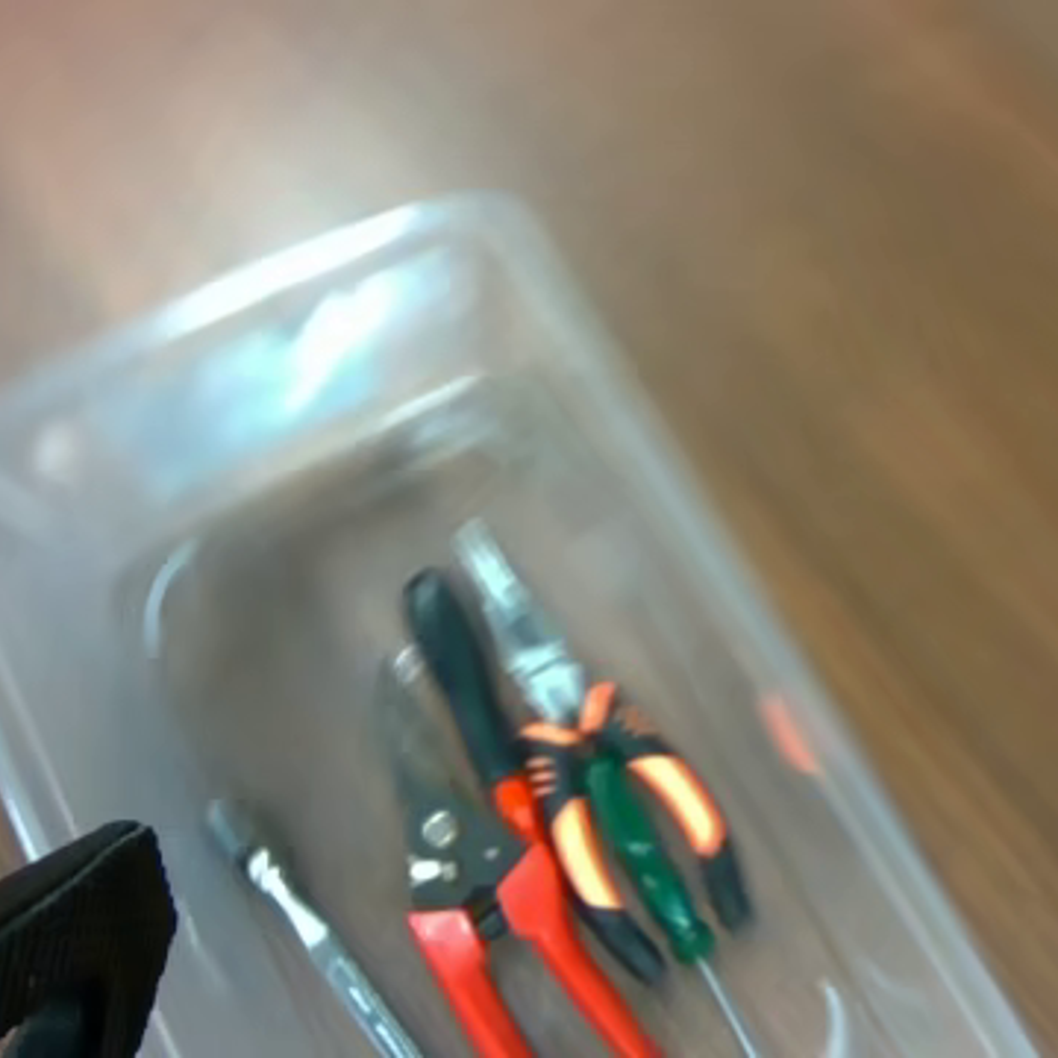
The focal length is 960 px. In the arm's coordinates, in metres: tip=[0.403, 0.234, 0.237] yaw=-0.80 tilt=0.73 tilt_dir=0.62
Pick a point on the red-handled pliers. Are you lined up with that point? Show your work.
Red-handled pliers: pixel (483, 877)
Going straight down, the gripper lands at: (537, 832)
Offset right in the picture ≈ -0.017 m
Offset up in the picture ≈ -0.014 m
Picture right, in the arm's axes = (cos(yaw), sin(yaw)) = (cos(-0.80), sin(-0.80)) = (0.697, -0.717)
Picture up, in the arm's axes = (-sin(yaw), cos(yaw)) = (0.717, 0.697)
Move = offset right × picture right + offset up × picture up = -0.017 × (0.697, -0.717) + (-0.014) × (0.717, 0.697) = (-0.022, 0.002) m
Target = tip + move = (0.403, 0.234) + (-0.022, 0.002) = (0.381, 0.236) m
Distance to move = √((-0.022)² + 0.002²) = 0.022 m
Lined up (within 0.02 m)? 0.022 ≥ 0.02, so no
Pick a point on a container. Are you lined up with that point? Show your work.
Container: pixel (171, 515)
Going straight down, the gripper lands at: (537, 832)
Offset right in the picture ≈ -0.135 m
Offset up in the picture ≈ 0.109 m
Picture right, in the arm's axes = (cos(yaw), sin(yaw)) = (cos(-0.80), sin(-0.80)) = (0.697, -0.717)
Picture up, in the arm's axes = (-sin(yaw), cos(yaw)) = (0.717, 0.697)
Move = offset right × picture right + offset up × picture up = -0.135 × (0.697, -0.717) + 0.109 × (0.717, 0.697) = (-0.016, 0.173) m
Target = tip + move = (0.403, 0.234) + (-0.016, 0.173) = (0.387, 0.407) m
Distance to move = √((-0.016)² + 0.173²) = 0.174 m
Lined up (within 0.02 m)? 0.174 ≥ 0.02, so no
